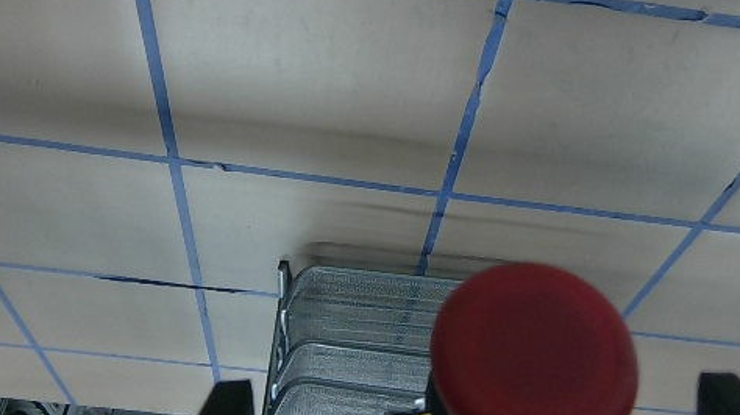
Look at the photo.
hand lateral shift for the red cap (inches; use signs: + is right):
0.4
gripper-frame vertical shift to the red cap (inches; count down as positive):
-0.7
